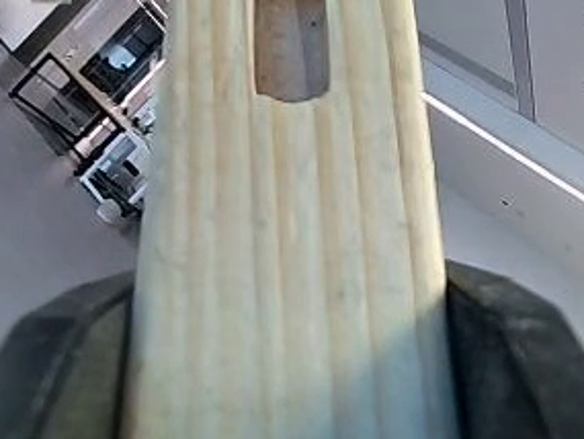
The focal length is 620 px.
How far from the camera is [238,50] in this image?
0.096m

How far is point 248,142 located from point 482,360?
0.143 feet

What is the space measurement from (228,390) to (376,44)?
5.6cm

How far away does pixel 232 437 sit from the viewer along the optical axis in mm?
75

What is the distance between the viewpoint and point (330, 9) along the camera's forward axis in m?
0.099

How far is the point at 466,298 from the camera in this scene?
3.13 inches

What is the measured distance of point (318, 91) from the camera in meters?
0.096

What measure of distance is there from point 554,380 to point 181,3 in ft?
0.254

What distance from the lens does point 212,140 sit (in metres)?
0.091

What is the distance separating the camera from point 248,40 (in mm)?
97

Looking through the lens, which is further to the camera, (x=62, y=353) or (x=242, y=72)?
(x=242, y=72)

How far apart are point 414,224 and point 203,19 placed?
0.047 meters

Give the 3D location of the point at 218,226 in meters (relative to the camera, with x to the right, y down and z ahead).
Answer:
(-0.010, 0.001, 0.086)

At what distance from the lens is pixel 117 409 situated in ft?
0.249

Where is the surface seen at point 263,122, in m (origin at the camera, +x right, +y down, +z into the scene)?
(-0.004, -0.014, 0.091)

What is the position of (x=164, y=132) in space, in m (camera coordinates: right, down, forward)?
(-0.019, -0.013, 0.092)

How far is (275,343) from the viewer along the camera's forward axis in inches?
3.16
